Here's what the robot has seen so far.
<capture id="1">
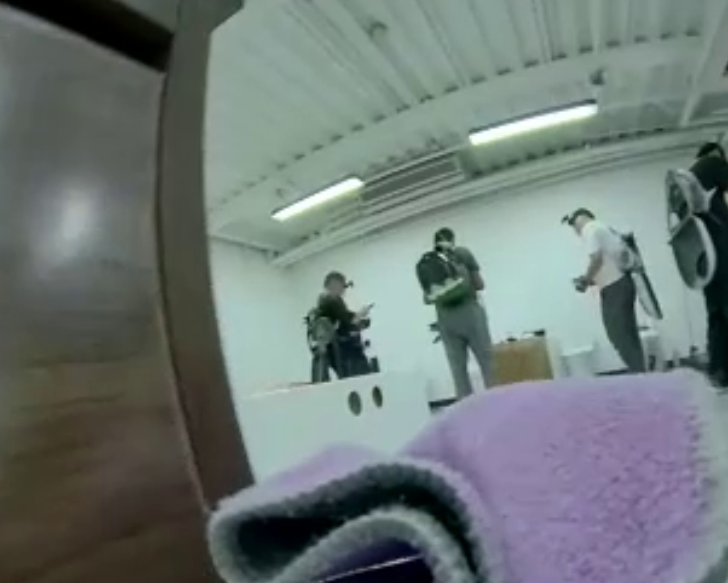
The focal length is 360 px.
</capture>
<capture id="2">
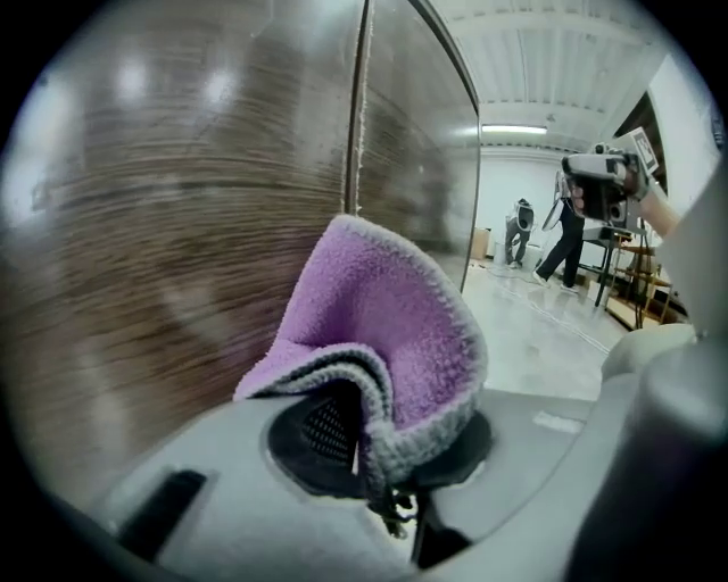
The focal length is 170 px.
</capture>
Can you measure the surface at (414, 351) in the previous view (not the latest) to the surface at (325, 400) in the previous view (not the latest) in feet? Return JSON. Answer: {"value_ft": 11.6}
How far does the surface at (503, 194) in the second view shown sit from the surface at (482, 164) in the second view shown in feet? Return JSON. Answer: {"value_ft": 3.1}
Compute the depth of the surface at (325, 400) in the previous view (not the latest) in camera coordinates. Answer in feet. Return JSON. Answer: {"value_ft": 4.7}
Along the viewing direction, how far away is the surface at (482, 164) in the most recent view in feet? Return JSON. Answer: {"value_ft": 10.8}
